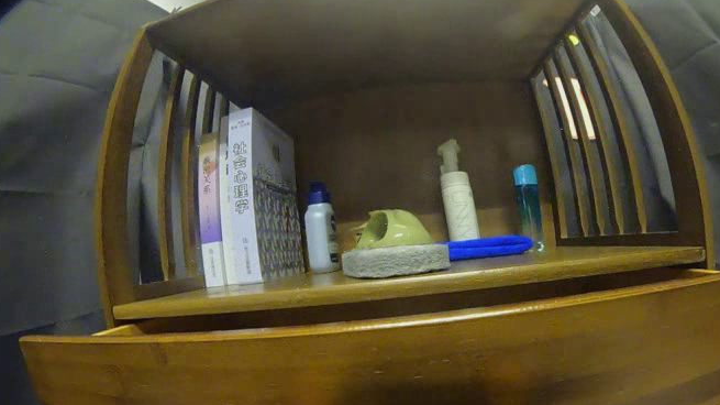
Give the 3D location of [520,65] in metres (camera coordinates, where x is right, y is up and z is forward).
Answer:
(0.261, 0.296, 0.551)

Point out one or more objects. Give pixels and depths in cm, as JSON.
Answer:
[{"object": "small white bottle", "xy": [321, 232], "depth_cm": 46.9}, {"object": "green holder", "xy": [390, 230], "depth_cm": 28.2}, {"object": "countertop stand books", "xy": [256, 199], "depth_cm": 42.4}, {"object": "pump bottle", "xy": [457, 199], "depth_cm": 50.0}, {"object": "teal-capped bottle", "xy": [527, 204], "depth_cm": 48.2}]

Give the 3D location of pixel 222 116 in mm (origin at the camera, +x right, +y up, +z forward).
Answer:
(-226, 175, 556)

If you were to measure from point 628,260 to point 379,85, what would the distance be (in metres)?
0.537

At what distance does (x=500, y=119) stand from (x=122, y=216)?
591mm

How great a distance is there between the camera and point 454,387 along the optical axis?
0.118 metres

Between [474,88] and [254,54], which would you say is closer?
[254,54]

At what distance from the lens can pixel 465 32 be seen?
466mm

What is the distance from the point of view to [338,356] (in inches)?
4.94

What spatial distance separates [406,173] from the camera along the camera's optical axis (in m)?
0.605

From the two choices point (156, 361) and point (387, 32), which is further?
point (387, 32)

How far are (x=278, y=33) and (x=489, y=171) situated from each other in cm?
41.9

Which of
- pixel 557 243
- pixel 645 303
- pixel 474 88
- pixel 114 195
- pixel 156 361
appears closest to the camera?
pixel 645 303

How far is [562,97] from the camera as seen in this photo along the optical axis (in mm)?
474

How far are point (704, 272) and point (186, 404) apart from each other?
0.359 m

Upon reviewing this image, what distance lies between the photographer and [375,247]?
27.4 cm

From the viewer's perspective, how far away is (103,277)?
0.263 m

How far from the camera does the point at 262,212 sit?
1.419 ft
